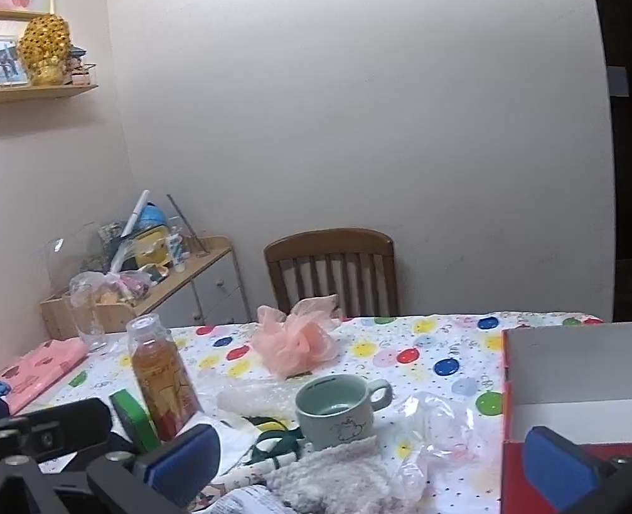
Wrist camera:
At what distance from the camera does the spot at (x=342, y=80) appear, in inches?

Roughly 53.9 in.

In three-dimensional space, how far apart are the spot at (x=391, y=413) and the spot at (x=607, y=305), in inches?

Roughly 45.8 in.

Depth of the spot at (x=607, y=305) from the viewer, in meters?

It's roughly 1.336 m from the lens.

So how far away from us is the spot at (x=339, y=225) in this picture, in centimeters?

The depth is 150.3 cm.

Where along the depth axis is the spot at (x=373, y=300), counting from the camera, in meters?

I'd say 1.477 m.

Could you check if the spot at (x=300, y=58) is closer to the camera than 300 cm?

Yep

